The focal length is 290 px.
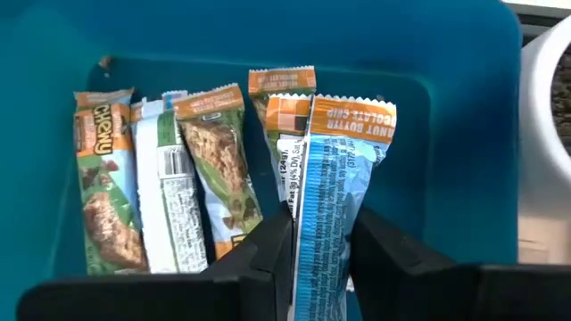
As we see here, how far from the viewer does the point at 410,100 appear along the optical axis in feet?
0.602

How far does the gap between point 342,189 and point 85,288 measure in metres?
0.067

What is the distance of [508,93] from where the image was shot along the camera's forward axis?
0.393 ft

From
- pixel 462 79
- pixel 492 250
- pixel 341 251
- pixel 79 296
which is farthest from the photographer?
pixel 462 79

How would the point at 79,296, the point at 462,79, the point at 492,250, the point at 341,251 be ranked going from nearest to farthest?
the point at 79,296
the point at 341,251
the point at 492,250
the point at 462,79

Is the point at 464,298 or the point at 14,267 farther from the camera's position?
the point at 14,267

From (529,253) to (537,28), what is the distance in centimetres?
13.8

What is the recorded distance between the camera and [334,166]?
3.48 inches

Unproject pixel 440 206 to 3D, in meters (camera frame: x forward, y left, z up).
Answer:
(0.166, -0.086, -0.026)

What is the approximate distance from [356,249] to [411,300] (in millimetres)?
30

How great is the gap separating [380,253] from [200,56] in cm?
17.5

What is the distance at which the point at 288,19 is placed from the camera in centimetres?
14.6

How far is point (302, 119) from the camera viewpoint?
0.093 m

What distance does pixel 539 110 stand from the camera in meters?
0.109

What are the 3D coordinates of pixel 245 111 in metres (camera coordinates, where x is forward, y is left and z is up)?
(0.187, 0.029, 0.032)

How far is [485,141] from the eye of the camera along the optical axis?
0.434ft

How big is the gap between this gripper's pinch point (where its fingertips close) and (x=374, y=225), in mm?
31

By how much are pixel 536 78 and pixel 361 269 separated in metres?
0.099

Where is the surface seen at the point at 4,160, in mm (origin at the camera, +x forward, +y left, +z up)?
(159, 159, 0)

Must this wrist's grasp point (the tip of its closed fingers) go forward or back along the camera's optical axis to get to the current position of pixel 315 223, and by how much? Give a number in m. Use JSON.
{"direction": "back", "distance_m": 0.022}

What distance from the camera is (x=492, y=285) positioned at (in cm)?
3.6

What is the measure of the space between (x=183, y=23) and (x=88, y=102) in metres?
0.083

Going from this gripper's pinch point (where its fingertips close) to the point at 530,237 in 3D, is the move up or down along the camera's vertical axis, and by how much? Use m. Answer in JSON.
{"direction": "down", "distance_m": 0.026}

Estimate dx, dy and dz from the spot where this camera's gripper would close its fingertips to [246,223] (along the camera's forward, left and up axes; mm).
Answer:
(48, 35, -15)

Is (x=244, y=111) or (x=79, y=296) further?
(x=244, y=111)

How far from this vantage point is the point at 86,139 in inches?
6.96

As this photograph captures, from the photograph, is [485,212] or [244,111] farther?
[244,111]
